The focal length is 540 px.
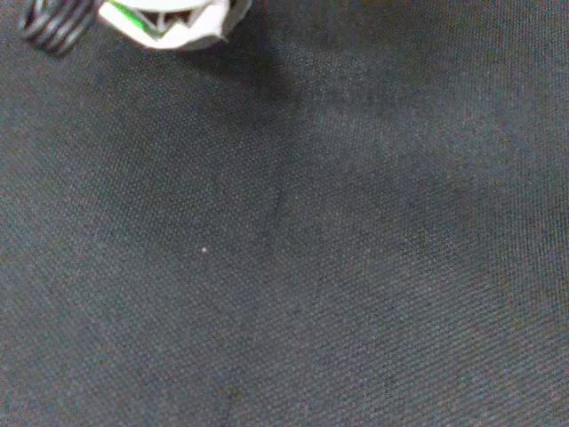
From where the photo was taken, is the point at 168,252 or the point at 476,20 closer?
the point at 168,252

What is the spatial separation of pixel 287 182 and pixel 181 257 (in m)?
0.03

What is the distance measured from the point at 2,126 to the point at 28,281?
3.3cm

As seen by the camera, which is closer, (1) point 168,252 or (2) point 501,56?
(1) point 168,252

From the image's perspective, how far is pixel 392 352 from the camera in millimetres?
94

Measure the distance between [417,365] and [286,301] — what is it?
0.03m

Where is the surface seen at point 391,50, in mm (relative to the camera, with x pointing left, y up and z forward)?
(-23, 37, 122)

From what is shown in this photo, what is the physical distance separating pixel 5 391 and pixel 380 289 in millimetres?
65

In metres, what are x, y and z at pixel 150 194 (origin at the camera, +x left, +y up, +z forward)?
(0.026, 0.004, 0.104)

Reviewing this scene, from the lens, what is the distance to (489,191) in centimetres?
10.9

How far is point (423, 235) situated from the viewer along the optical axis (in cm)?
10.4

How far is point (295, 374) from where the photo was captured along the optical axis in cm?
9.2

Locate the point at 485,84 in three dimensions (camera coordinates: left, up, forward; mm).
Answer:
(-43, 29, 120)

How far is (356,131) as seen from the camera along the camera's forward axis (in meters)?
0.11

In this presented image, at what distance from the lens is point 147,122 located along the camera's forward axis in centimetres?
11.1

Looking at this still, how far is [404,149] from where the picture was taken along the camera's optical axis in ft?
0.37

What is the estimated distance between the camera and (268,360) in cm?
9.2

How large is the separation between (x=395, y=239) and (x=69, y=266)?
0.195 ft

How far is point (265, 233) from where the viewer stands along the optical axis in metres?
0.10

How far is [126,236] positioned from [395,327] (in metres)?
0.05
